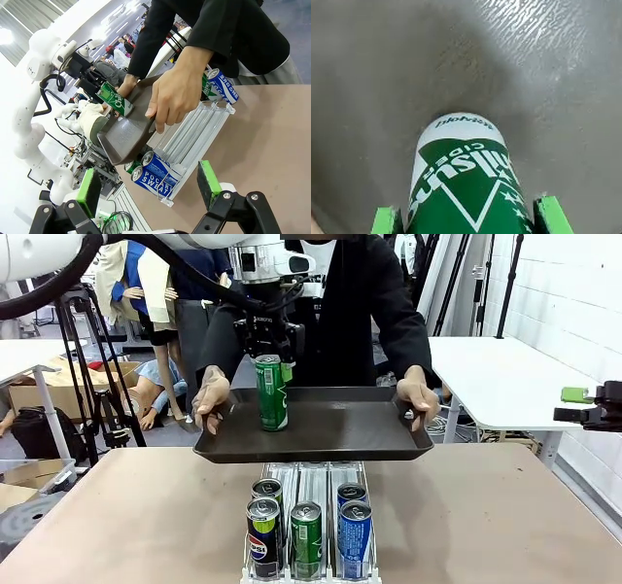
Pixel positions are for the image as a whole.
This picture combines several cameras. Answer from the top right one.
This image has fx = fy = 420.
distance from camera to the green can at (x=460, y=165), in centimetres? 17.8
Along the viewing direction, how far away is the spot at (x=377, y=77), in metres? 0.243
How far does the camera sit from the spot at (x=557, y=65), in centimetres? 25.0
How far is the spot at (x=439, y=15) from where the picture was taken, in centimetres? 23.6
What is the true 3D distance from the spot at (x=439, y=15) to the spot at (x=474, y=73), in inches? 1.6
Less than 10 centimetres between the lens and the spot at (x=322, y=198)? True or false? false
